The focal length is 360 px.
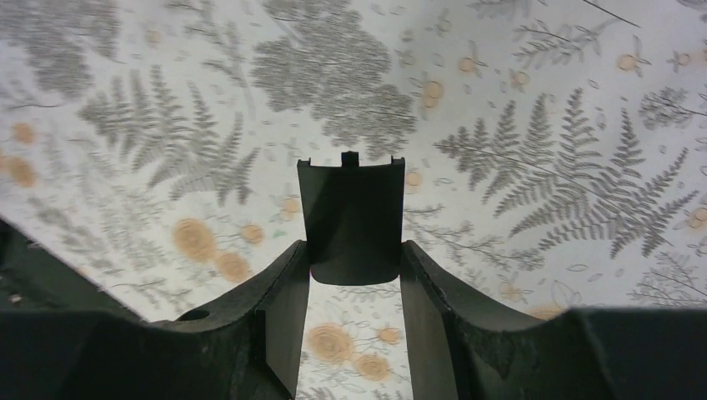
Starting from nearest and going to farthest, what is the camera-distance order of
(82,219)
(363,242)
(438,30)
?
(363,242) → (438,30) → (82,219)

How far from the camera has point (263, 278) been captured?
100 mm

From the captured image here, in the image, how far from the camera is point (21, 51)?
0.283 meters

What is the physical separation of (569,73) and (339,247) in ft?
0.578

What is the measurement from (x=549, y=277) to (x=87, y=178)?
381 mm

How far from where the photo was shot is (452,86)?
226 mm

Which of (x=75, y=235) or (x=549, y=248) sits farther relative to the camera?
(x=75, y=235)

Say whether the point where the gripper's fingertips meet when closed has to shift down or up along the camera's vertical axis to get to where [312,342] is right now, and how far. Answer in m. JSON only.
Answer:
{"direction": "down", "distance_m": 0.102}

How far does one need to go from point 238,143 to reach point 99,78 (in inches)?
4.82

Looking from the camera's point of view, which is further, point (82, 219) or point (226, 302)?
point (82, 219)

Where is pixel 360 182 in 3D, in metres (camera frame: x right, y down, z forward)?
(0.001, -0.008, 0.125)

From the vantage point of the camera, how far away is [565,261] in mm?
246

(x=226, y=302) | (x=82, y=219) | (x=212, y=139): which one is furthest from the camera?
(x=82, y=219)

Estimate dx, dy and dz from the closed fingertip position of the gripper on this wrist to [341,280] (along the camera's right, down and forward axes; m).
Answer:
(-0.006, 0.013, 0.000)

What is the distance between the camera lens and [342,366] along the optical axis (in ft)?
1.033

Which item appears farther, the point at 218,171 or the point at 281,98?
the point at 218,171

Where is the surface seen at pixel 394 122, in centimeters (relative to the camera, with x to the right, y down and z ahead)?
(2.5, -5.5, 24.0)

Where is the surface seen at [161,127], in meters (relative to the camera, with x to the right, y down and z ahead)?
(-0.152, -0.059, 0.278)

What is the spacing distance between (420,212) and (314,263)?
0.127 m

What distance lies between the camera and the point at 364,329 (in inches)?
11.72

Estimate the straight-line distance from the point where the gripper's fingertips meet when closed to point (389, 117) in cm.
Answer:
12.1

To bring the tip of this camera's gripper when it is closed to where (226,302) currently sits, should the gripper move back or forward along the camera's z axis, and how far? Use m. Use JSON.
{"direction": "back", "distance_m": 0.065}

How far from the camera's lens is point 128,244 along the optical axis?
1.057ft

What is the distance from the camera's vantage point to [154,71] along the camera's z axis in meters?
0.264

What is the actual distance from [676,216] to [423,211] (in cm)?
15.6

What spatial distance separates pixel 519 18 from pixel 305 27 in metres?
0.131

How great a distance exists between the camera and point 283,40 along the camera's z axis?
0.239m
